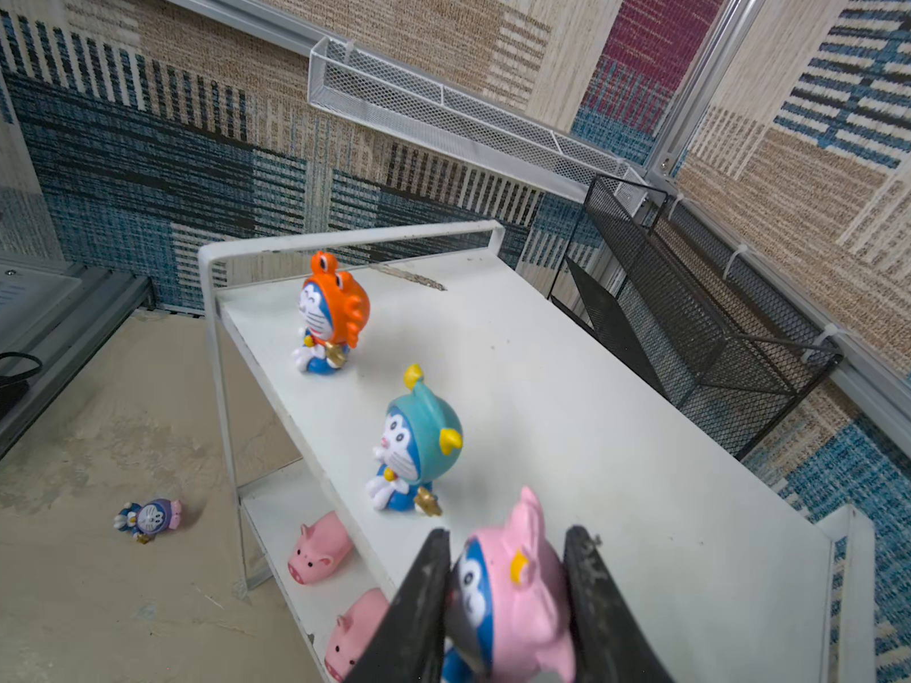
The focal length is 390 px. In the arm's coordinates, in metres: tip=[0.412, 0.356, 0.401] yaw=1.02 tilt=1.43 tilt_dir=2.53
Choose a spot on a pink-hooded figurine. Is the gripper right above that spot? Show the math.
Pink-hooded figurine: pixel (507, 615)
Spot straight below the gripper: (502, 555)
Error right in the image ≈ -0.005 m
Error up in the image ≈ -0.017 m
Image right, in the arm's axes = (cos(yaw), sin(yaw)) = (cos(1.02), sin(1.02)) = (0.523, 0.852)
Image up, in the arm's axes = (-sin(yaw), cos(yaw)) = (-0.852, 0.523)
Move = error right × image right + error up × image up = -0.005 × (0.523, 0.852) + (-0.017) × (-0.852, 0.523) = (0.012, -0.013) m
Goal = tip + move = (0.412, 0.356) + (0.012, -0.013) = (0.424, 0.343) m
Length of the move = √(0.012² + (-0.013)²) = 0.018 m
Lined up (within 0.02 m)? 0.018 < 0.02, so yes
